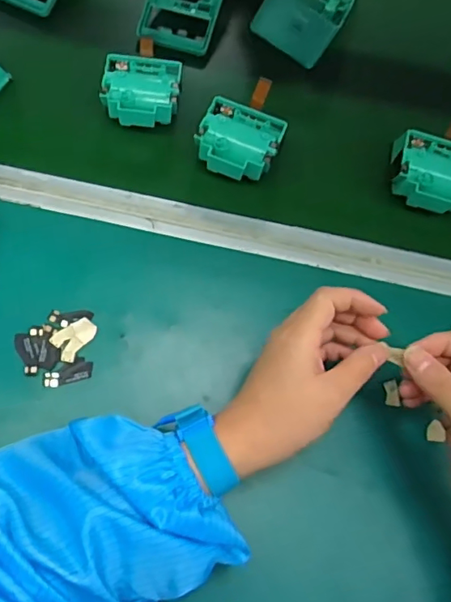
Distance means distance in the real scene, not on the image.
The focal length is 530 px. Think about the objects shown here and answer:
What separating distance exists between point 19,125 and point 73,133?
5.9 cm

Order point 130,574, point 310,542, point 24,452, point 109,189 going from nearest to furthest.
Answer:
point 130,574 < point 24,452 < point 310,542 < point 109,189

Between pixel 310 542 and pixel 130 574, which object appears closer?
pixel 130 574

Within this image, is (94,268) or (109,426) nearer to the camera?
(109,426)

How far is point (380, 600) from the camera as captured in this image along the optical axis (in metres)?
0.41

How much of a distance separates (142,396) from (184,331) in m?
0.06

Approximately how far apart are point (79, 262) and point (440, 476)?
1.118 feet

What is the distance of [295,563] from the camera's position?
1.368ft

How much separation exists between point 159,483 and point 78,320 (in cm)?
16.4

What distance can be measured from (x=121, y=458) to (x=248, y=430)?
8.3 cm

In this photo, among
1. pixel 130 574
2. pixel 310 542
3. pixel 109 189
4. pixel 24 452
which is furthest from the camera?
pixel 109 189

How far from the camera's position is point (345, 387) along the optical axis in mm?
357

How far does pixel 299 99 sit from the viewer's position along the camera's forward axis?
1.875ft

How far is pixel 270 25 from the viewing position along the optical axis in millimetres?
522

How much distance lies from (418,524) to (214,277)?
25.0 centimetres

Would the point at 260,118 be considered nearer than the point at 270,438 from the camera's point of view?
No

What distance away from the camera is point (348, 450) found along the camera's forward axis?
432 mm

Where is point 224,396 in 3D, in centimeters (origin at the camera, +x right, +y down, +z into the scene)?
(-0.3, 7.7, 43.7)

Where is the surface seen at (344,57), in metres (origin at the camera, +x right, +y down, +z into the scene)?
(0.123, -0.258, 0.563)

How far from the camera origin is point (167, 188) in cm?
50.5

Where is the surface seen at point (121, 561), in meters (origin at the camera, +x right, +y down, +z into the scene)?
(-0.064, 0.157, 0.320)

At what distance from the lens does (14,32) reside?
0.55 meters

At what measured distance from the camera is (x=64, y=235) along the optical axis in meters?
0.46
